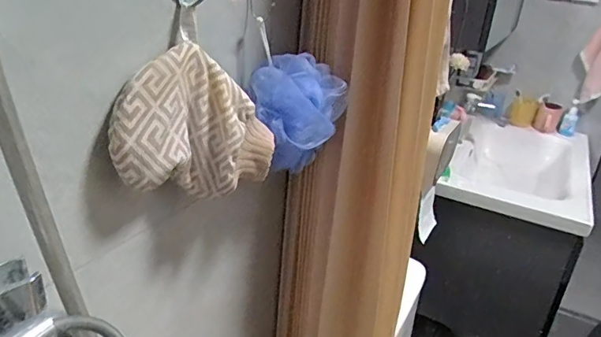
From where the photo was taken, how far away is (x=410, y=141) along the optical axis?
585 millimetres

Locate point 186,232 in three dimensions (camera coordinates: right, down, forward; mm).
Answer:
(-127, 71, 524)

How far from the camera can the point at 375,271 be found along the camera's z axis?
2.412ft

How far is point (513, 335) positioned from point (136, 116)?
1469 mm

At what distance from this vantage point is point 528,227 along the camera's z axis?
122.9 cm

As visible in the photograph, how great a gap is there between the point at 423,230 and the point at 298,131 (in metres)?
0.810

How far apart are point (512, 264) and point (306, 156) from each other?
1.014 metres

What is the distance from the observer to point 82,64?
13.58 inches

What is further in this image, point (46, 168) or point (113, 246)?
point (113, 246)

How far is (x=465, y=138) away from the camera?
1.650m

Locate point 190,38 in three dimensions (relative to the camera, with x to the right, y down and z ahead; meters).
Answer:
(-0.097, -0.115, 0.417)

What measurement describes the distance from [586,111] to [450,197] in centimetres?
66.2

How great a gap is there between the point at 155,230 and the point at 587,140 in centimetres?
168.8

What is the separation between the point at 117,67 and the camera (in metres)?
0.371

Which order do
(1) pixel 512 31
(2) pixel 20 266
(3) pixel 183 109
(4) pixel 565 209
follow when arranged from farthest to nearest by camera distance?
(1) pixel 512 31 > (4) pixel 565 209 > (3) pixel 183 109 > (2) pixel 20 266

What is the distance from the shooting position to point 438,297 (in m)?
1.492

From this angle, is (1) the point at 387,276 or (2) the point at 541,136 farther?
(2) the point at 541,136

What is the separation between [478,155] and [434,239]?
47.8 cm

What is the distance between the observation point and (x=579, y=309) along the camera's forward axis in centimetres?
197.5

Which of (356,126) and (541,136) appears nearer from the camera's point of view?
(356,126)

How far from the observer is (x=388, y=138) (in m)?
0.595

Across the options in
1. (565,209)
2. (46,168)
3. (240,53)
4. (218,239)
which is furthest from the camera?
(565,209)

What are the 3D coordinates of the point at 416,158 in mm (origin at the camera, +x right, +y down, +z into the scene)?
(150, -13, 611)
